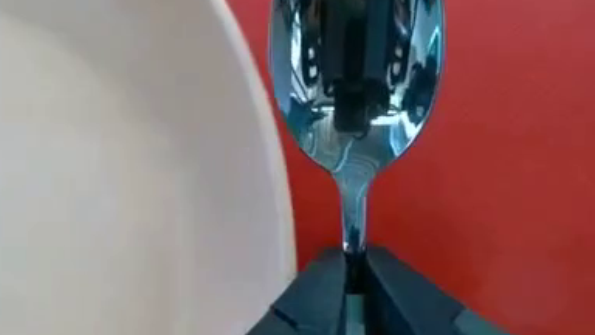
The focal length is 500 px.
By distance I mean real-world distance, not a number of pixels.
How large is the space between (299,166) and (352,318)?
4.7 centimetres

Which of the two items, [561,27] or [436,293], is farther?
[561,27]

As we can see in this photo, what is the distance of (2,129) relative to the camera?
0.148 meters

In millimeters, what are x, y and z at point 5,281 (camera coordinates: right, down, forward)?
(-81, 32, 140)

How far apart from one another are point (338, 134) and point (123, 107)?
0.232 ft

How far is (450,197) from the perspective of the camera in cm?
12.6

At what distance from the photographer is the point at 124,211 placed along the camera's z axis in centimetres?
13.7

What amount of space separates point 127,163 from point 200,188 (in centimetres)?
2.5

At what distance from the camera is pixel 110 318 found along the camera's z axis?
13.2 centimetres

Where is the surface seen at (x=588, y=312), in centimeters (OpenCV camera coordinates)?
(6.9, 3.4, 11.6)

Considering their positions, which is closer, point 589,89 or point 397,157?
point 397,157

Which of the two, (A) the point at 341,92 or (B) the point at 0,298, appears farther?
(B) the point at 0,298

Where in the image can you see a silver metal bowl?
(355, 37)

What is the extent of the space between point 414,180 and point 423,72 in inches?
1.48

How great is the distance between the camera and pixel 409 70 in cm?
9.8

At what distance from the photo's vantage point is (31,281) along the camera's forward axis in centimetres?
13.8

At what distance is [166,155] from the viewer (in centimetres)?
13.5

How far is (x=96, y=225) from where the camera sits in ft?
0.451
